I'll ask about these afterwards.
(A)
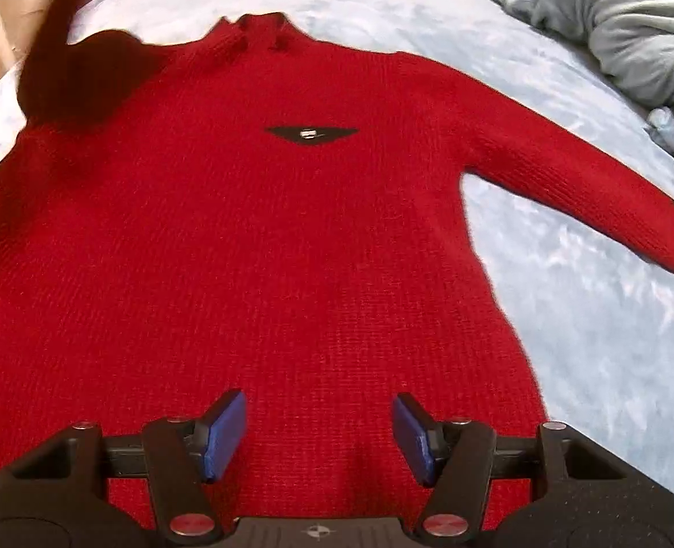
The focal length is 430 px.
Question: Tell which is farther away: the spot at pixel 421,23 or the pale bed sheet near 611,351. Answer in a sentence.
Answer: It would be the spot at pixel 421,23.

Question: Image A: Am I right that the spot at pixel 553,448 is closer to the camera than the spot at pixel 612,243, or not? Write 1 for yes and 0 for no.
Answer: 1

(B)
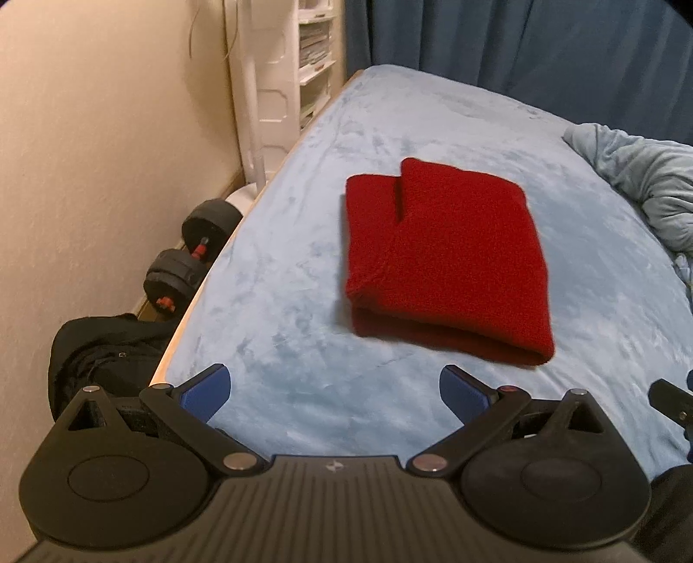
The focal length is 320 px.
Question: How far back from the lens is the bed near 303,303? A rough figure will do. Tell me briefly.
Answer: Somewhere near 37 cm.

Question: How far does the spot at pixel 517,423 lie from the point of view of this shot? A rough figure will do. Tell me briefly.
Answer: Estimated at 8 cm.

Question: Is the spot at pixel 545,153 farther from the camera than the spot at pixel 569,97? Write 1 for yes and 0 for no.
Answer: 0

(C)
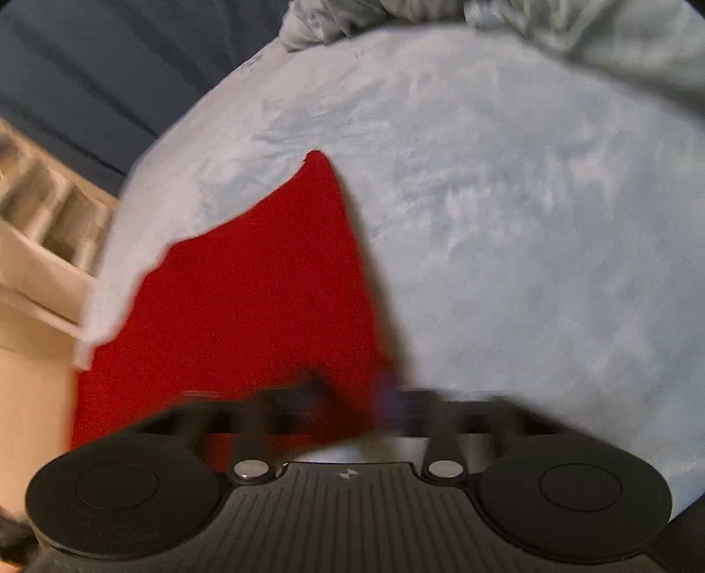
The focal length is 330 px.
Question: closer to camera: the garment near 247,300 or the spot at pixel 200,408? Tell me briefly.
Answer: The spot at pixel 200,408, I think.

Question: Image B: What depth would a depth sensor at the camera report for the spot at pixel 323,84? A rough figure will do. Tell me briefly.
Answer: Approximately 122 cm.

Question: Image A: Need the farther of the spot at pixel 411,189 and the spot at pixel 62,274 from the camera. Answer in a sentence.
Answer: The spot at pixel 411,189 is the more distant one.

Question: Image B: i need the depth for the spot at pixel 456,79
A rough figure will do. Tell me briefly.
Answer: 115 cm from the camera.

